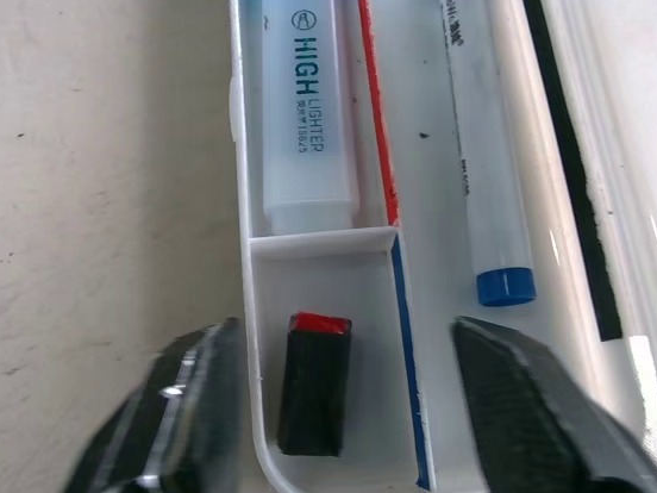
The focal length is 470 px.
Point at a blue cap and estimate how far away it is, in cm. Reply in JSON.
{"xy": [506, 287], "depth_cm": 11.2}
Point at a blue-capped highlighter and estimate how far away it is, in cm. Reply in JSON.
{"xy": [306, 105], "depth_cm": 12.4}
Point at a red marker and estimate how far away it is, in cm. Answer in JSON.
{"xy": [316, 384], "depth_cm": 10.7}
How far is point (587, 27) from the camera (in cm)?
11.6
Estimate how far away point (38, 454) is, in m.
0.12
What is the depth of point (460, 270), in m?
0.12
